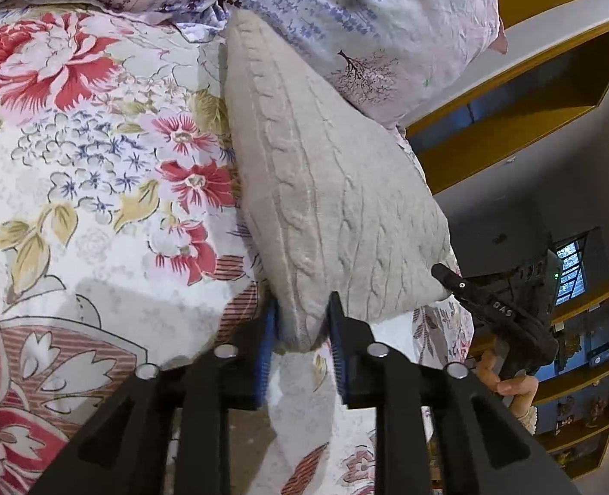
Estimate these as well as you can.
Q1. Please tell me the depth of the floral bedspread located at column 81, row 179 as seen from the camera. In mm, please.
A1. That's 76 mm.

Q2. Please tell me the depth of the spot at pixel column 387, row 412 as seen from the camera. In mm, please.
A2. That's 55 mm.

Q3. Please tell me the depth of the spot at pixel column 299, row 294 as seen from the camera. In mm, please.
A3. That's 113 mm.

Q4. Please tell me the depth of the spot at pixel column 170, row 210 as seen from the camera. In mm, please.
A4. That's 109 mm.

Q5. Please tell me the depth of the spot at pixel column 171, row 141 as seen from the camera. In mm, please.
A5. That's 123 mm.

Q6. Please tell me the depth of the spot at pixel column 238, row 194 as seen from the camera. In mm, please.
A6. That's 148 mm.

